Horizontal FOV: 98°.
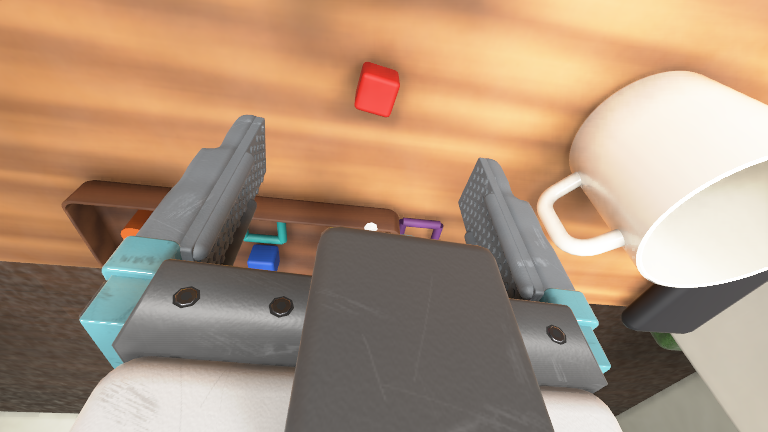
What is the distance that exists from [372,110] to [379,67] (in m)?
0.027

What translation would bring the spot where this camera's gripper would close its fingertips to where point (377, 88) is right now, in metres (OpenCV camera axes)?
(0.002, -0.052, 0.045)

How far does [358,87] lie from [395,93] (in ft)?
0.075

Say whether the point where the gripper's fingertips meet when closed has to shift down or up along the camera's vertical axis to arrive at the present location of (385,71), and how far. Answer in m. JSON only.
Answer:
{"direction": "up", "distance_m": 0.065}

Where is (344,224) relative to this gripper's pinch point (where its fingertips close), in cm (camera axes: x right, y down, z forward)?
(-2.6, 3.1, 11.5)

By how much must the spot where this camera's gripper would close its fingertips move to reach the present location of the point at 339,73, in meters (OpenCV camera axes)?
(-0.023, -0.069, 0.062)

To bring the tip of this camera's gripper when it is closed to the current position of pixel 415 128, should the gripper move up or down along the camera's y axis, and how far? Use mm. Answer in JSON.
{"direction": "up", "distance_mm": 40}

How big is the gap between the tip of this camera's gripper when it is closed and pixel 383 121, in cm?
9.6

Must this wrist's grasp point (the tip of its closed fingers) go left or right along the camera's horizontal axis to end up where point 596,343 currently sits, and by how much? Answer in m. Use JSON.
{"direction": "right", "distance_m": 0.063}

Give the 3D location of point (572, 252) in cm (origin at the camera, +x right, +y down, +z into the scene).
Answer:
(12.1, 2.3, 21.5)

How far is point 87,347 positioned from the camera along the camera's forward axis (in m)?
2.010

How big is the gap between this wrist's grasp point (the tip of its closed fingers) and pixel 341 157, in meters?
0.111

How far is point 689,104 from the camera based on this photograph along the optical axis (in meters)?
0.188

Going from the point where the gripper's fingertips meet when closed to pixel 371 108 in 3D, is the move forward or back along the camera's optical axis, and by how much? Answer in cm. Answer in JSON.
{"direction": "forward", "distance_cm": 5.4}

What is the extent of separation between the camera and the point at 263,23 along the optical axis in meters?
0.199

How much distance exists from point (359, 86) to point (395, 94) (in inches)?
0.88

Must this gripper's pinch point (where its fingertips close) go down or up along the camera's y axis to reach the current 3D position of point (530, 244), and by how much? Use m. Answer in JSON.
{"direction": "down", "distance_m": 0.034}

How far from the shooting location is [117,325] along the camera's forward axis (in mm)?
68

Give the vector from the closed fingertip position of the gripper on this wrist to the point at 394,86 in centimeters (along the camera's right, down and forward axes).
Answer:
(1.2, -5.3, 4.5)

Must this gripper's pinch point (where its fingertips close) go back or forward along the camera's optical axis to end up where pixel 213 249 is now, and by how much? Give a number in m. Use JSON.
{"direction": "back", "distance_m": 0.057}
